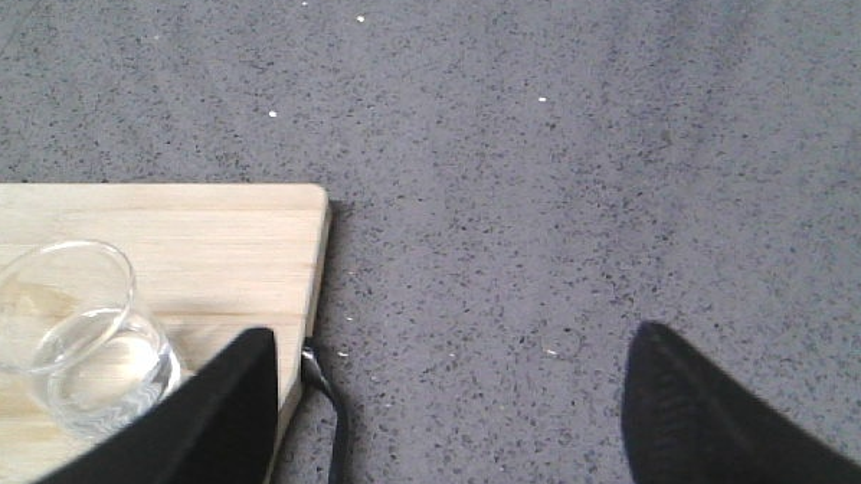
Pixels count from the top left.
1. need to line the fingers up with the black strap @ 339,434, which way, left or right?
left
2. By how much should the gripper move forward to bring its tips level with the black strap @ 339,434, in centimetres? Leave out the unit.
11.2
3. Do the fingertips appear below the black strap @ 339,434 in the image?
no
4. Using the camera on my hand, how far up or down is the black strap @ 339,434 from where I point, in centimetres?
10.7 down
